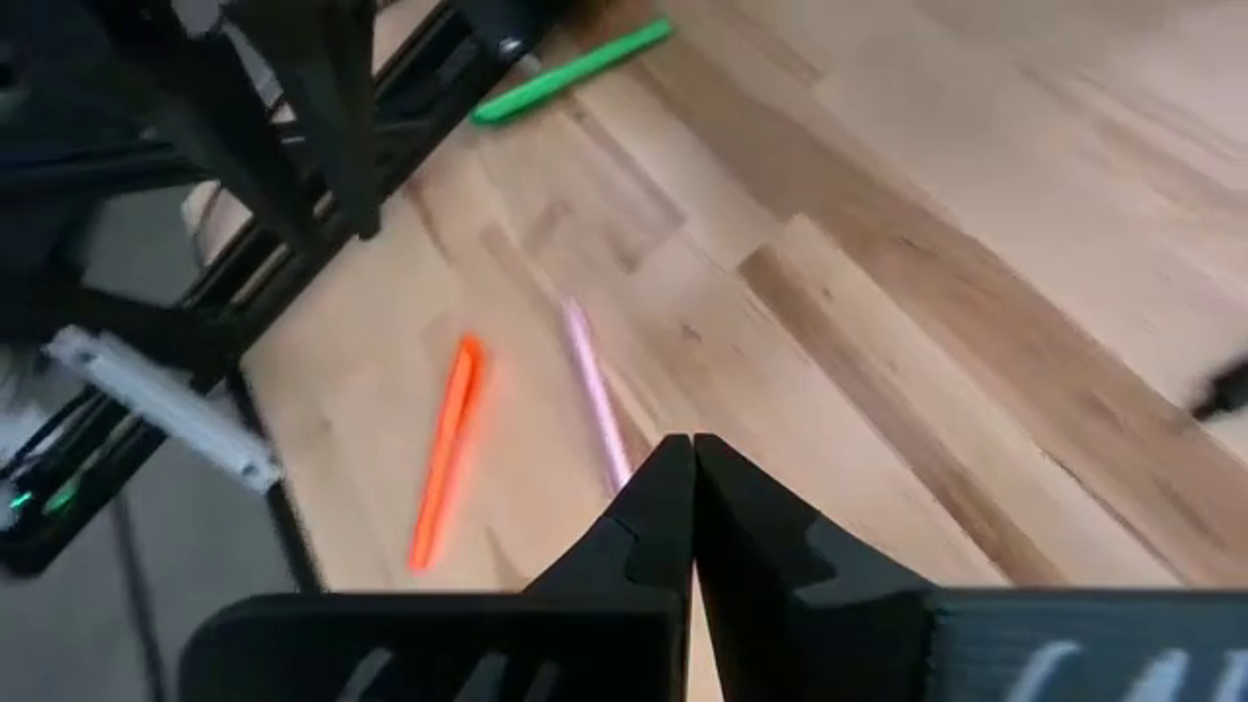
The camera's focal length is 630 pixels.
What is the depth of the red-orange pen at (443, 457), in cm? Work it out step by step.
Physical size ~ 13.8 cm
Opposite edges: (415, 568), (474, 337)
Size in the image = sqrt((474 - 415)**2 + (568 - 337)**2) = 238 px
Depth = focal length * physical size / size in the image = 630 * 13.8 / 238 = 36.5 cm
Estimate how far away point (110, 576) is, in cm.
190.6
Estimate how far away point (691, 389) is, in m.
0.320
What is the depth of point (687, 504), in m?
0.077
